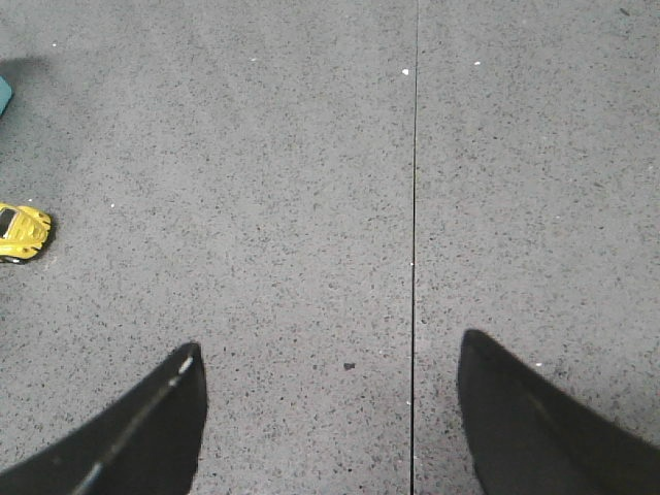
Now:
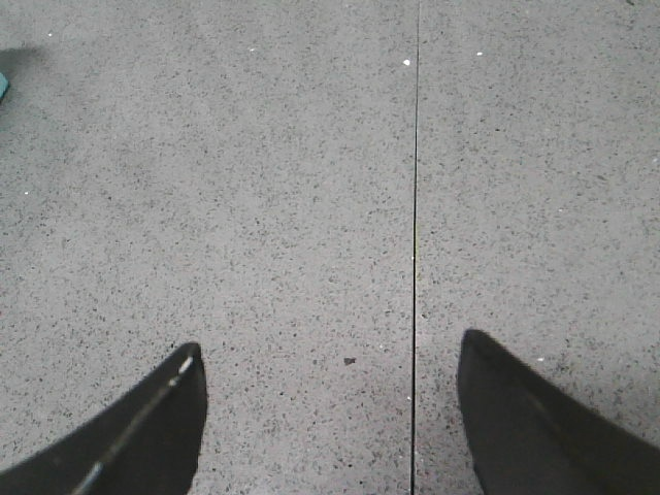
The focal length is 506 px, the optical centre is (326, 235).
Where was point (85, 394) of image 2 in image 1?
[86, 399]
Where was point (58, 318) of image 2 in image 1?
[60, 324]
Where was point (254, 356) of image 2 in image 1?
[254, 361]
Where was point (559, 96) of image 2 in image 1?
[556, 105]
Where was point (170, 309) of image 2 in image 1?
[172, 315]
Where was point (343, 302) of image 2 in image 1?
[343, 308]
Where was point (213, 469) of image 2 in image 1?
[214, 474]
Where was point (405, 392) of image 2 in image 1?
[404, 397]
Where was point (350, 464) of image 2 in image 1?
[349, 469]
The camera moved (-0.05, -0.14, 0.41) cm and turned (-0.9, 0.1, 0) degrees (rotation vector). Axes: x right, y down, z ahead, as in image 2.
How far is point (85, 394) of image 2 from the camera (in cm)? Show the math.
In image 1: (86, 399)
Lens distortion: small
With the camera's turn undone = (86, 399) rotated by (0.9, -0.1, 0) degrees = (86, 390)
Parallax in y = 390 − 394 = -4 px, too small to triangulate
Depth by eye ≈ 35.0 cm
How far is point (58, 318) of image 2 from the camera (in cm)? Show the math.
In image 1: (60, 324)
Lens distortion: small
With the camera's turn undone = (60, 324) rotated by (0.9, -0.1, 0) degrees = (60, 316)
Parallax in x = 60 − 58 = 2 px, too small to triangulate
Depth by eye ≈ 38.4 cm
